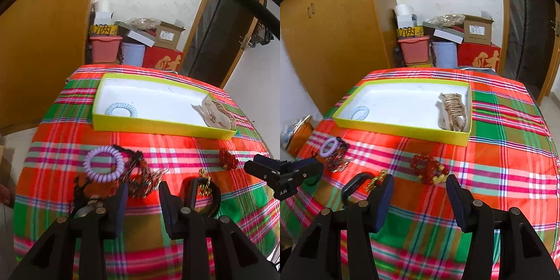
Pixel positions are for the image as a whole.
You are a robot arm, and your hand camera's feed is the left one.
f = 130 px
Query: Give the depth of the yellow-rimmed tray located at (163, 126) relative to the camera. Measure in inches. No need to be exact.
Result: 8 in.
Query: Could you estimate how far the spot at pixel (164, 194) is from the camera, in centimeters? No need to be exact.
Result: 9 cm.
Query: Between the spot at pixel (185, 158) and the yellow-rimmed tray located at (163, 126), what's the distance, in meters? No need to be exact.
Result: 0.06 m.
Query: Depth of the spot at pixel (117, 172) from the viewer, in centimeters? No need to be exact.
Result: 15 cm.
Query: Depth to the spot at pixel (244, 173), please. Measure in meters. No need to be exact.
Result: 0.20 m.
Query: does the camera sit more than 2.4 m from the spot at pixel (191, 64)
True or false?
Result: False.
